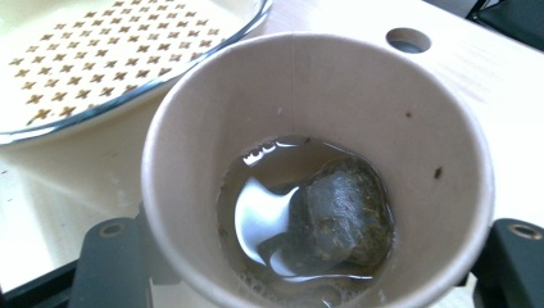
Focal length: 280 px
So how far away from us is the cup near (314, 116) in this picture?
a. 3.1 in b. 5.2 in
b. 5.2 in
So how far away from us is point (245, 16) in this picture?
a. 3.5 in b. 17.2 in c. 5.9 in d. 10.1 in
c. 5.9 in
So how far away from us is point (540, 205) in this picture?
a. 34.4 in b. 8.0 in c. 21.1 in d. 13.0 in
b. 8.0 in
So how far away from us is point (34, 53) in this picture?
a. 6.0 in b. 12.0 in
a. 6.0 in
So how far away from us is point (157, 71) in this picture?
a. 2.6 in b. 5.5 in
b. 5.5 in
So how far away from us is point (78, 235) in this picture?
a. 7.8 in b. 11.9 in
a. 7.8 in
